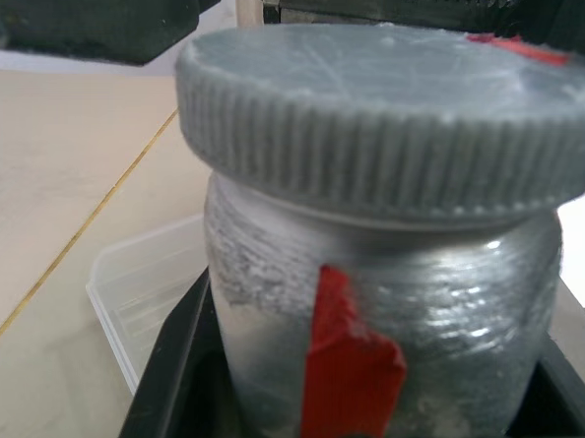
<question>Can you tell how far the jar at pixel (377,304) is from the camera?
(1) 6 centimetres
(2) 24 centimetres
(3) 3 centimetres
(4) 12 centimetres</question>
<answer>1</answer>
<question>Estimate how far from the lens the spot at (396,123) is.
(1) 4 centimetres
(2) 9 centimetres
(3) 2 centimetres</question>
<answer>1</answer>
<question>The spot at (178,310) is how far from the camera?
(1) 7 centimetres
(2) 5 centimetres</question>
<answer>1</answer>
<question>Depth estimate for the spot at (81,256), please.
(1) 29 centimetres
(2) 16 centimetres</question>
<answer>1</answer>
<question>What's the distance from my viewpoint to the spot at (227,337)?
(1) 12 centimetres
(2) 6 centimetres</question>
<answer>2</answer>
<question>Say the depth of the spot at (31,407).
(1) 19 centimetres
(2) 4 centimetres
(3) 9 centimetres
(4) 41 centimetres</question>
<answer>1</answer>
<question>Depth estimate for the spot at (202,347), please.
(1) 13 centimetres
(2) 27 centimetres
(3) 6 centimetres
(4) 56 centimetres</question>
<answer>3</answer>
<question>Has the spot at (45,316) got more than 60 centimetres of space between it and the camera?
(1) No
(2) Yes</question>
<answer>1</answer>
